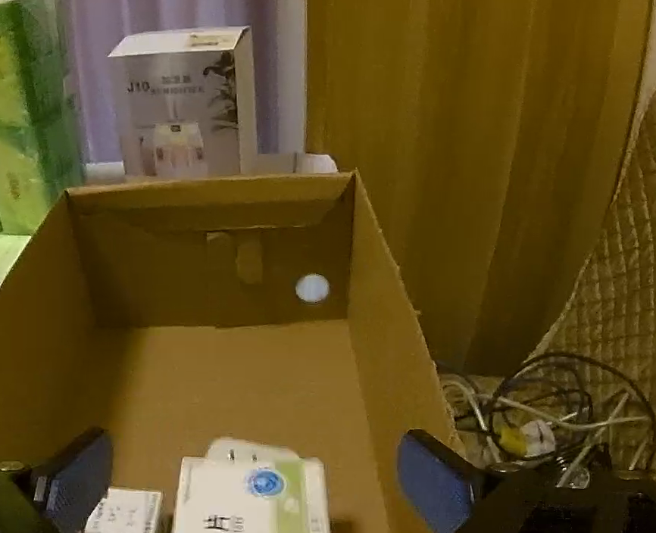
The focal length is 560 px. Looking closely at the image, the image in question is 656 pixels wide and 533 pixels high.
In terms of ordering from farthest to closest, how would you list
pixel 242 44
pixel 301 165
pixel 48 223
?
pixel 301 165 → pixel 242 44 → pixel 48 223

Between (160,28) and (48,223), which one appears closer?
(48,223)

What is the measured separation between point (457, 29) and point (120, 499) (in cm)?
64.2

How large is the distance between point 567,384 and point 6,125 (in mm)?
780

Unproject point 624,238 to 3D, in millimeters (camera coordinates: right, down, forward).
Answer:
(404, -44, 701)

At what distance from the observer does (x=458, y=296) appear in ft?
2.942

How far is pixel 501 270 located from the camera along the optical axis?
879mm

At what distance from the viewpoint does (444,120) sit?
73.4cm

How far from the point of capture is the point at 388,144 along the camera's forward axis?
744 mm

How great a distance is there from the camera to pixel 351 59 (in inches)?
26.66

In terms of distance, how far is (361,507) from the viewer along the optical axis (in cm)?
31.6

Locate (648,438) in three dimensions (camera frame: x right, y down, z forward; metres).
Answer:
(0.402, 0.200, 0.601)

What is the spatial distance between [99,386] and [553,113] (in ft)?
2.221

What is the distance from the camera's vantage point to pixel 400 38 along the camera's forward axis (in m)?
0.667

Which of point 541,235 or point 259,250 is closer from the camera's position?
point 259,250

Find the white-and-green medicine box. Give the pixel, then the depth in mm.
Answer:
(248, 524), 238 mm

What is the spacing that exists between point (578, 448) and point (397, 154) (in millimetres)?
451

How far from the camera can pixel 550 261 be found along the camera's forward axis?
34.57 inches
